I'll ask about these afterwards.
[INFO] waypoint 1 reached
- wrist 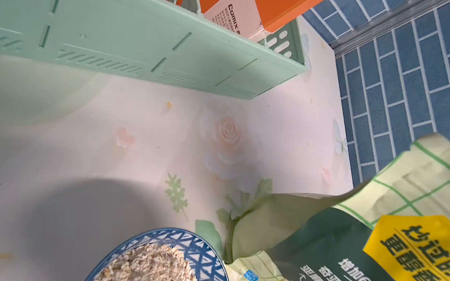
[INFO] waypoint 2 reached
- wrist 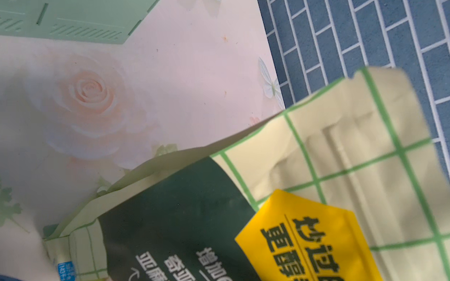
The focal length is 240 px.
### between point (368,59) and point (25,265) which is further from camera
Point (368,59).

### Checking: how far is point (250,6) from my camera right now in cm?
54.9 cm.

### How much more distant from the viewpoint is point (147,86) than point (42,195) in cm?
10.0 cm.

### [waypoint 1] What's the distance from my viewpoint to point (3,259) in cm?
14.0 cm.

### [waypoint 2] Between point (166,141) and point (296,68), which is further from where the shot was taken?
Point (296,68).

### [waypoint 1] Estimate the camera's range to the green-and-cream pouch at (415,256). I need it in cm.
11.2 cm.

